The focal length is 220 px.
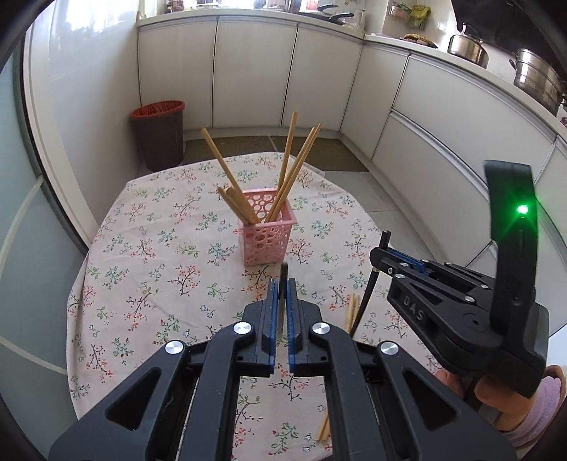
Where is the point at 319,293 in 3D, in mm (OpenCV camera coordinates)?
(58, 99, 339)

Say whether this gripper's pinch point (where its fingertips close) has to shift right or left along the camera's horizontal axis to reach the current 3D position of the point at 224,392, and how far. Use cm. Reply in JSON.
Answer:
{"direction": "left", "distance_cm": 1.7}

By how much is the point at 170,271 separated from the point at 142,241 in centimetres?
9.8

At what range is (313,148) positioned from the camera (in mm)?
1238

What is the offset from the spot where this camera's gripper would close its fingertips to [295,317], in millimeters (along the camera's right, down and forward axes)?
(5, 1, -42)

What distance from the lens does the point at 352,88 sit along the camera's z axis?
107.8 cm

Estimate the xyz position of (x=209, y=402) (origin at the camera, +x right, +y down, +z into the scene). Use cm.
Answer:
(-2.0, 4.6, 4.3)

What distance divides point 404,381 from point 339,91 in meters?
1.402

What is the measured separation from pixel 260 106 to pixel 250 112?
2.71 inches

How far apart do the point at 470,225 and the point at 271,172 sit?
70.8 centimetres

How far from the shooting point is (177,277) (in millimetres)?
318

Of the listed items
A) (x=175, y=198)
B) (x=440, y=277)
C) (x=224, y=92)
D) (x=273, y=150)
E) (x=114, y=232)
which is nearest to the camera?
(x=440, y=277)

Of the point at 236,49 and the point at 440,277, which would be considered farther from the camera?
the point at 236,49

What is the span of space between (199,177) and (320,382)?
47.6 centimetres

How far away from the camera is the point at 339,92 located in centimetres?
109.3

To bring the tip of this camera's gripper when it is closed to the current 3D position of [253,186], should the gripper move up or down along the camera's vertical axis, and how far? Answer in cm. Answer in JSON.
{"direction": "up", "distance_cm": 13.8}

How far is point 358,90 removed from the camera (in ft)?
3.371

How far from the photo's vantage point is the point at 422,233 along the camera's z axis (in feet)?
2.749

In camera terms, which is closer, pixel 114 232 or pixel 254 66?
pixel 114 232

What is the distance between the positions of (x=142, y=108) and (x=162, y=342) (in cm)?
104.8

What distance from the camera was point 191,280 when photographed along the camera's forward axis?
32.0 cm

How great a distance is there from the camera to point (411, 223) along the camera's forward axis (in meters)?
0.907

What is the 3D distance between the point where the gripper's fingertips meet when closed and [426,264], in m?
0.127

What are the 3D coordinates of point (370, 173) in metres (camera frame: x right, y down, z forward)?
(0.497, -0.337, 1.159)

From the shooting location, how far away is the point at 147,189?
437mm

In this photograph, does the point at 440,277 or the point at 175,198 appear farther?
the point at 175,198

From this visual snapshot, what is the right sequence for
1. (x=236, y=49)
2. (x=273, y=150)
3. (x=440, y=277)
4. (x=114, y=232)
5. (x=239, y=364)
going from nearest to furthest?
(x=239, y=364), (x=440, y=277), (x=114, y=232), (x=236, y=49), (x=273, y=150)
